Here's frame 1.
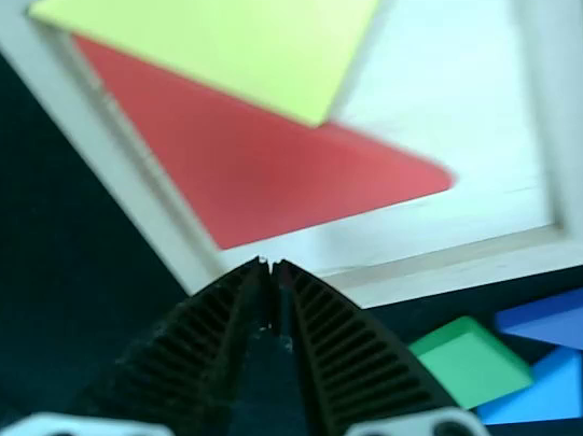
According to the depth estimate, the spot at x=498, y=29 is 10.4 cm from the camera.
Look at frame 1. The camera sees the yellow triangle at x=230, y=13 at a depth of 10.6 cm.
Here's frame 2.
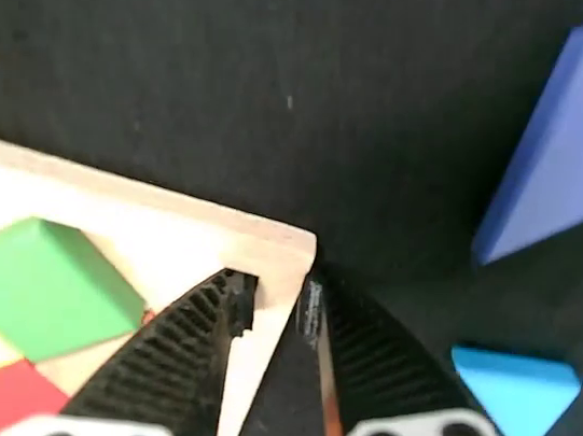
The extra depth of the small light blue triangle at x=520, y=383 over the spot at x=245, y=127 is 3.1 cm.
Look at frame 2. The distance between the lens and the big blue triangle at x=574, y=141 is 9.3 cm.
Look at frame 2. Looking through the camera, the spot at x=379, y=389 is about 8.8 cm away.
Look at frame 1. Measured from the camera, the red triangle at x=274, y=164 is 13.0 cm away.
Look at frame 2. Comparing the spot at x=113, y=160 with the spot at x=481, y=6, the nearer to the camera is the spot at x=481, y=6.
